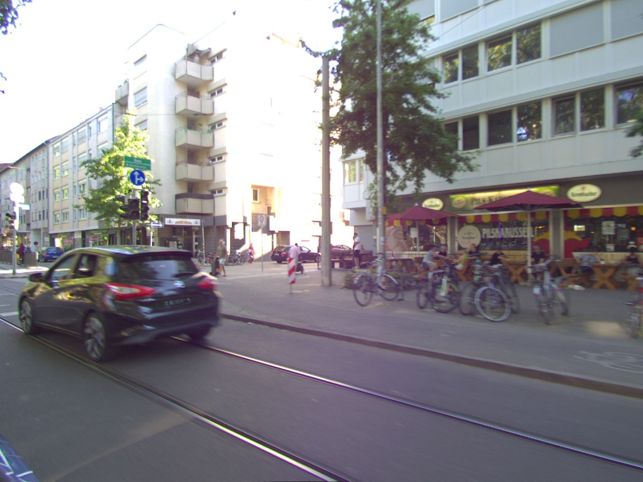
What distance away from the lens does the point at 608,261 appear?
1250 cm

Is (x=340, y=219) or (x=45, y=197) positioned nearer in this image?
(x=340, y=219)

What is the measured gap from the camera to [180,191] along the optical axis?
108 feet

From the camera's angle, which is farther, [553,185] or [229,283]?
[553,185]

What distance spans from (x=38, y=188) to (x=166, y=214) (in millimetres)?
37873

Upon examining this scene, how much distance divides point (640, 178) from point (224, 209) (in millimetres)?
25843

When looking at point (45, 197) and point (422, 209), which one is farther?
point (45, 197)

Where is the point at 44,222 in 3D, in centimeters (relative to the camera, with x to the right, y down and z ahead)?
(-3823, -242, 5428)

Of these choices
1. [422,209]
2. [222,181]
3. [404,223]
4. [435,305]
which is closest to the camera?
[435,305]

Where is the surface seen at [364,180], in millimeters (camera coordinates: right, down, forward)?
(2375, -3310, 22522)

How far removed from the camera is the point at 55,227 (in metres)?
50.9

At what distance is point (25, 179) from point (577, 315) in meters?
74.6

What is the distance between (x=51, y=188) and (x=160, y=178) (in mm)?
29888

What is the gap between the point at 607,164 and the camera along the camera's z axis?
12.6 m

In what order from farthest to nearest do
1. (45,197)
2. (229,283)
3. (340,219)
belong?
1. (45,197)
2. (340,219)
3. (229,283)

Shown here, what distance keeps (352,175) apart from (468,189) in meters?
8.37

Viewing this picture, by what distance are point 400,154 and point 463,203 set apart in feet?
15.0

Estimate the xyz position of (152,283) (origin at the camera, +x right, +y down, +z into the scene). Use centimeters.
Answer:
(-197, 48, 463)

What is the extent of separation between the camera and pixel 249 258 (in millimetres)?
31897

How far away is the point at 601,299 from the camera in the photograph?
9.98 m

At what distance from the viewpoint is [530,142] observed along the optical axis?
1406 cm

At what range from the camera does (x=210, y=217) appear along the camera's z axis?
32609mm

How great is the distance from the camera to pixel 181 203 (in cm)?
3175
